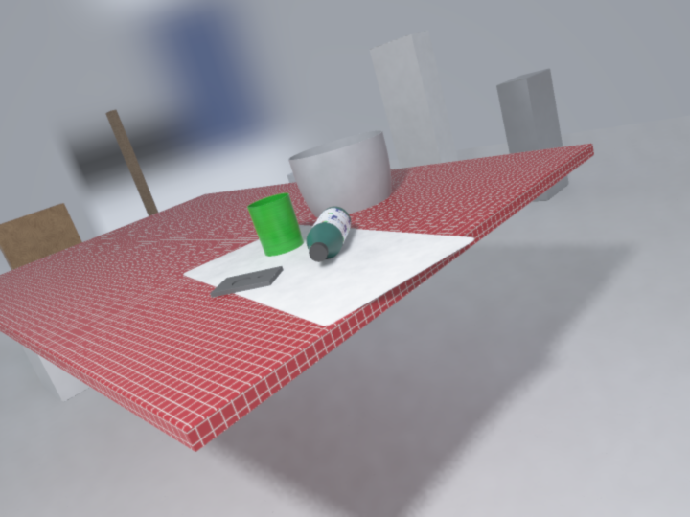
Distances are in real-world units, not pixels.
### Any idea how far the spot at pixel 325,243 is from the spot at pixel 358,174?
Approximately 341mm

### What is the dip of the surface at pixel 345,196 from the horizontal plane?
Approximately 79°

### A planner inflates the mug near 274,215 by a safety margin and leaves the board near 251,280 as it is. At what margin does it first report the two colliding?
Approximately 99mm

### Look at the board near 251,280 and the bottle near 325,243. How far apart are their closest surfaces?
Approximately 57mm

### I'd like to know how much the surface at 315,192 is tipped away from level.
Approximately 83°

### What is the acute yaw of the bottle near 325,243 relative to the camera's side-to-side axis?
Approximately 82°

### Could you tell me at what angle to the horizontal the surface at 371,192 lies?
Approximately 77°

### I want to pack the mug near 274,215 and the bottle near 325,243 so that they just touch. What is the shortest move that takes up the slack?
Approximately 49mm

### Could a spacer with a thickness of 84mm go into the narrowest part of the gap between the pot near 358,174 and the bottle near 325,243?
Yes

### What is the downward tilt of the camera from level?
Approximately 17°

